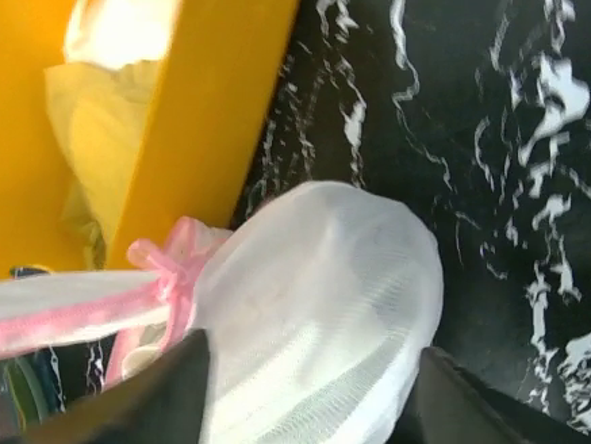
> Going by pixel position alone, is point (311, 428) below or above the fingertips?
below
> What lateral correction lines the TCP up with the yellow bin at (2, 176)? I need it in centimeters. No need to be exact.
left by 25 cm
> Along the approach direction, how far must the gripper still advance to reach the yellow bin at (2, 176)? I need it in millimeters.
~259 mm
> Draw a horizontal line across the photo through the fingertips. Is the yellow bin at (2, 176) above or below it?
above
